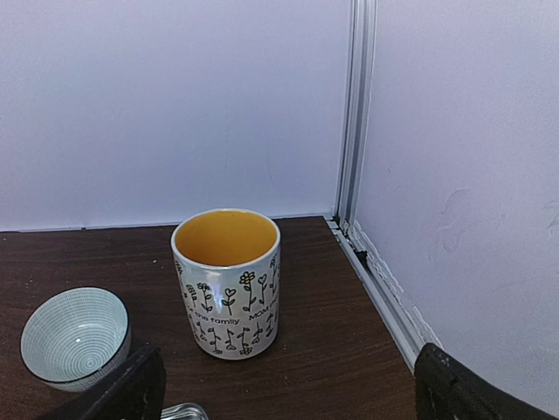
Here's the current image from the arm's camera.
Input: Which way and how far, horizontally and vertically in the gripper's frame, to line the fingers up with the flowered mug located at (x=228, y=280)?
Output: Left by 0.041 m, down by 0.040 m
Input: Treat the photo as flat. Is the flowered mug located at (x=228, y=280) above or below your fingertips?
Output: Above
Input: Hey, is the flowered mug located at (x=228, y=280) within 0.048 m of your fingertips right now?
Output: No
